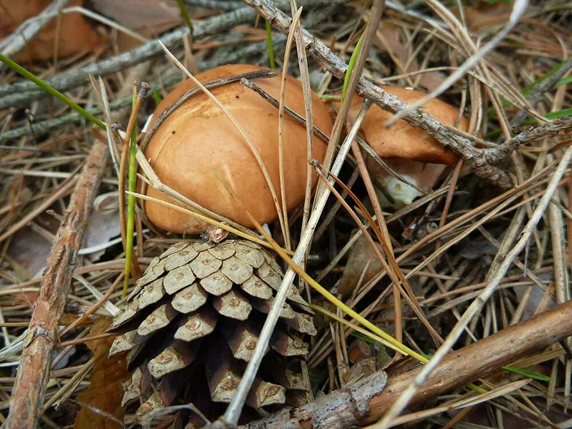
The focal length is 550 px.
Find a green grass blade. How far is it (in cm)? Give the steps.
Location: (130, 202)
Endpoints: (124, 296), (135, 92)
Apparent span = sqrt((135 - 124)^2 + (296 - 92)^2) = 204 px
Physical span ≈ 5.3 cm
Depth = focal length * physical span / apparent span = 550 * 5.3 / 204 = 14.3 cm
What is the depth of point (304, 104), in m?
0.142
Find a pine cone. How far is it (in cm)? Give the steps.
Location: (209, 329)
Endpoints: (113, 342), (310, 317)
Apparent span = sqrt((310 - 113)^2 + (342 - 317)^2) = 199 px
Physical span ≈ 4.3 cm
Depth = focal length * physical span / apparent span = 550 * 4.3 / 199 = 11.9 cm
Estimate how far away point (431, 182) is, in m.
0.155
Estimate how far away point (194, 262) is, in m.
0.124
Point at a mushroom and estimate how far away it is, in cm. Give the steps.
Location: (229, 150)
Endpoints: (146, 191), (323, 104)
Apparent span = sqrt((323 - 146)^2 + (191 - 104)^2) = 197 px
Physical span ≈ 4.8 cm
Depth = focal length * physical span / apparent span = 550 * 4.8 / 197 = 13.4 cm
